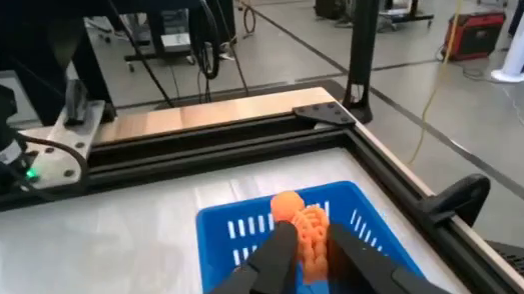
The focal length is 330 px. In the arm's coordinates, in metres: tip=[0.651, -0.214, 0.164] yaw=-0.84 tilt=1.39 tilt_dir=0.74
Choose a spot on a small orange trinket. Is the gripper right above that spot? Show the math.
Small orange trinket: pixel (300, 228)
Where the gripper would land: (310, 236)
Gap right in the image ≈ -0.003 m
Gap up in the image ≈ -0.002 m
Image right, in the arm's axes = (cos(yaw), sin(yaw)) = (cos(-0.84), sin(-0.84)) = (0.667, -0.745)
Image up, in the arm's axes = (-sin(yaw), cos(yaw)) = (0.745, 0.667)
Move = gap right · image right + gap up · image up = -0.003 · (0.667, -0.745) + (-0.002) · (0.745, 0.667) = (-0.003, 0.001) m
New position = tip + move = (0.651, -0.214) + (-0.003, 0.001) = (0.648, -0.213) m
Distance to move = √((-0.003)² + 0.001²) = 0.003 m
Lined up (within 0.02 m)? 0.003 < 0.02, so yes
